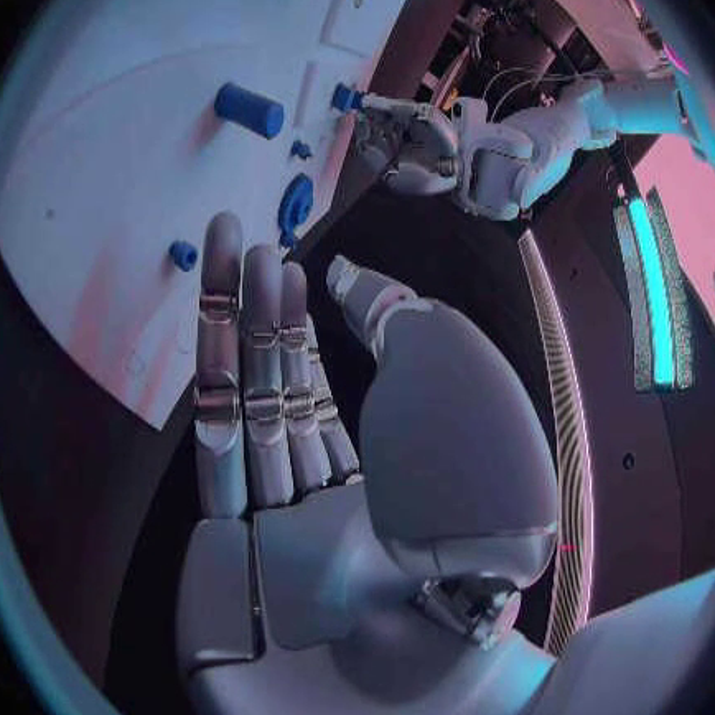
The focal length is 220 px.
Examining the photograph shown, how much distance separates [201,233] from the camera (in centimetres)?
13.1

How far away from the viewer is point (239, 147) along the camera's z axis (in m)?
0.12

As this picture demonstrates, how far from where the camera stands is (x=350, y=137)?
0.30 m

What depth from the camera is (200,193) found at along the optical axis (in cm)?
10.8

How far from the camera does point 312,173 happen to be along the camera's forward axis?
257 mm

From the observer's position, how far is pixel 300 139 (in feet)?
0.61

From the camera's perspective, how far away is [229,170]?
0.12 metres

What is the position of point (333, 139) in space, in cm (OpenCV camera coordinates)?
(-3.5, -24.0, 25.1)

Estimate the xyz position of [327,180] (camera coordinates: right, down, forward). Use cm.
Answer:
(-5.2, -23.2, 32.1)

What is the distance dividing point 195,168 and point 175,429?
252 mm

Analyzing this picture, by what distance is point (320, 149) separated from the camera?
235 mm

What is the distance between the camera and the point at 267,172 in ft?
0.56

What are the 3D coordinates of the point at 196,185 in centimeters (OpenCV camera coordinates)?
(-10.0, -8.4, 10.2)
